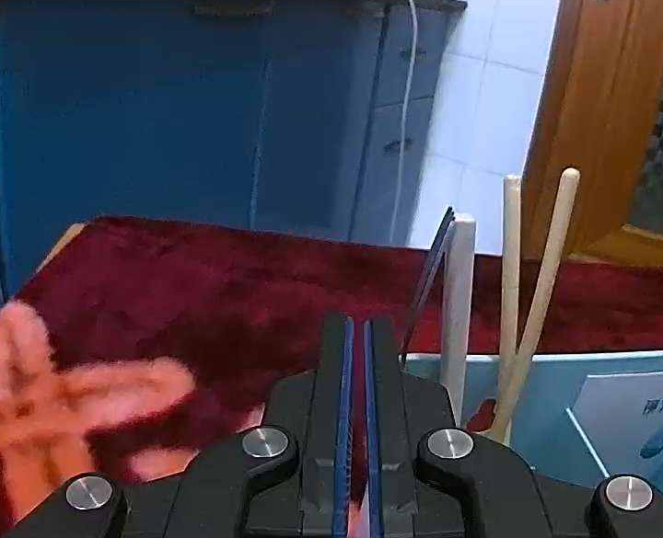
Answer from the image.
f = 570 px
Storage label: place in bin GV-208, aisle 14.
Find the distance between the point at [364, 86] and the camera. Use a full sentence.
The distance between the camera and the point at [364, 86] comes out to 114.0 centimetres.

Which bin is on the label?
The label gives bin GV-208.

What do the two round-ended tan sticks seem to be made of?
They seem to be made of wood.

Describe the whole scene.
A black two-fingered gripper reaches over a dark red cloth with an orange and pink pattern. To the right is a light blue container with several long, thin handles or sticks standing up in it. Behind are blue cabinets, white wall tiles and a brown wooden door or frame.

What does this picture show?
A black gripper points toward a surface covered with a dark red patterned cloth, with a light blue container holding upright sticks or handles on the right.

